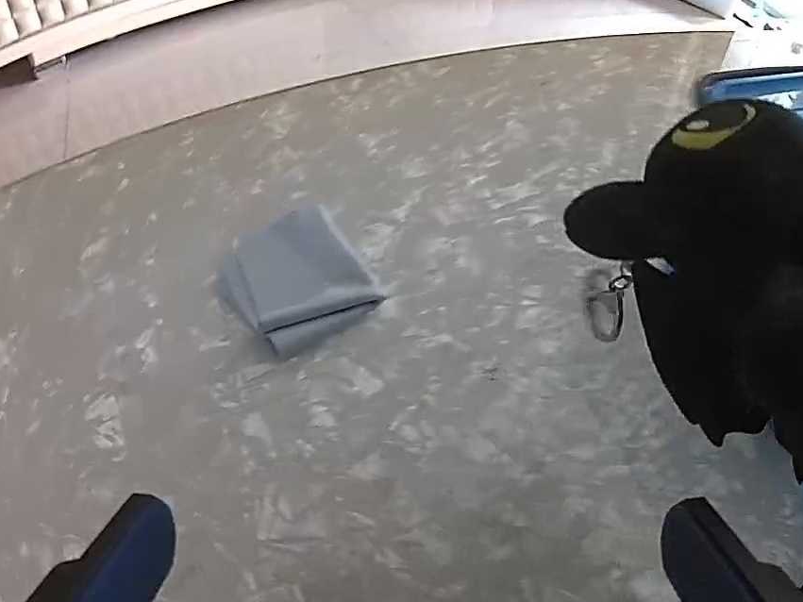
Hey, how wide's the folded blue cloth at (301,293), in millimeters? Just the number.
74

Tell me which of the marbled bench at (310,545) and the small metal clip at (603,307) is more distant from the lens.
small metal clip

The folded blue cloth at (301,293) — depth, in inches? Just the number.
12.1

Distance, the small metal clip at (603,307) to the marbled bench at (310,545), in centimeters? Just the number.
20.7

